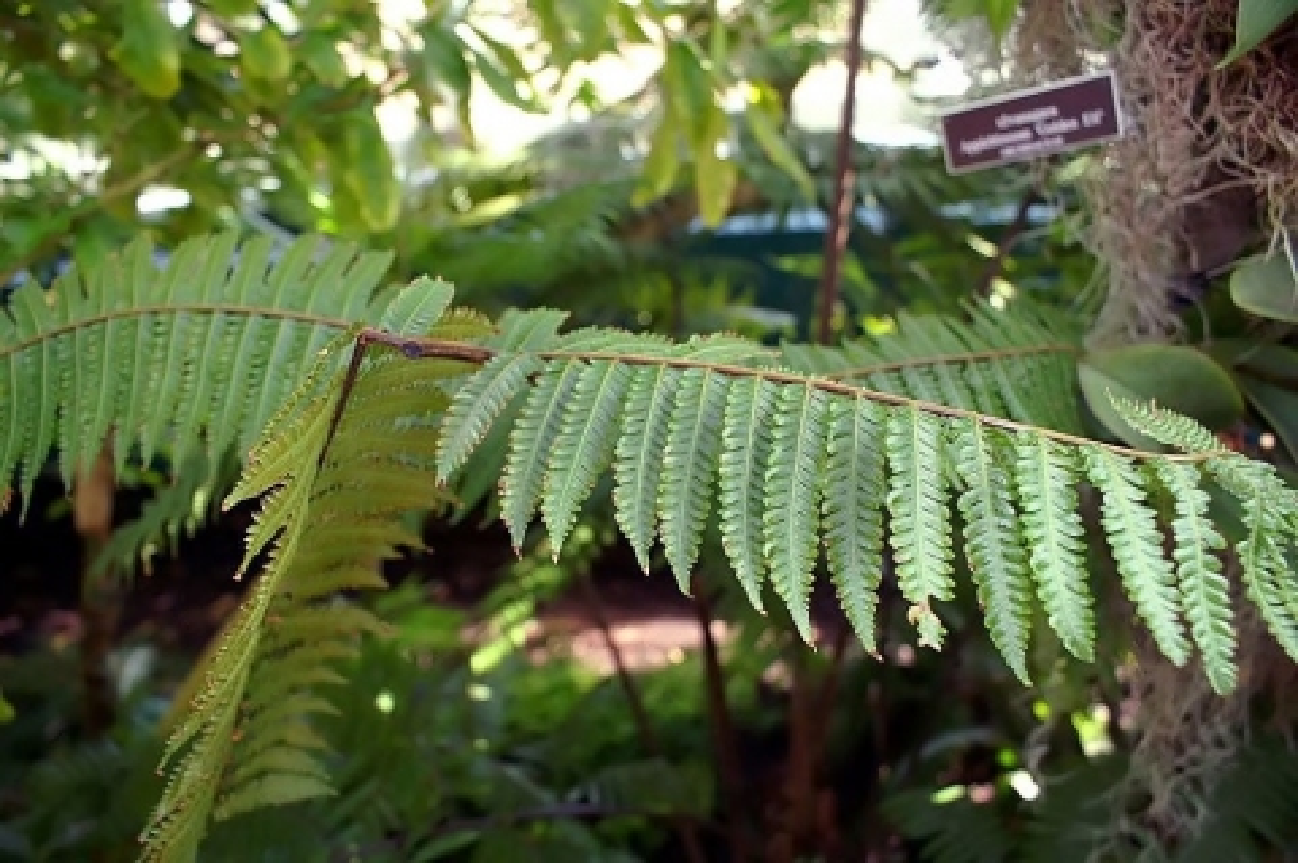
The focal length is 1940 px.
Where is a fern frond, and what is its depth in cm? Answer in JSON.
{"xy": [964, 363], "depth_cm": 94.3}
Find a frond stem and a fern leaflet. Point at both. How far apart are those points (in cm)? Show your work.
Frond stem: at (774, 380), depth ≈ 75.2 cm
Fern leaflet: at (796, 499), depth ≈ 71.4 cm
Gap in the image plane ≈ 4.5 cm
Depth gap = 75.2 - 71.4 = 3.8 cm
Straight-line distance = sqrt(gap in the image plane^2 + depth gap^2) = sqrt(4.5^2 + 3.8^2) = 5.9 cm
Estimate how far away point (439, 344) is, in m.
0.763
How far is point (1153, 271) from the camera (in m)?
0.970
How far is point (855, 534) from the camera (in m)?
0.712
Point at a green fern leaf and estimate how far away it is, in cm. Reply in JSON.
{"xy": [993, 542], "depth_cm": 69.9}
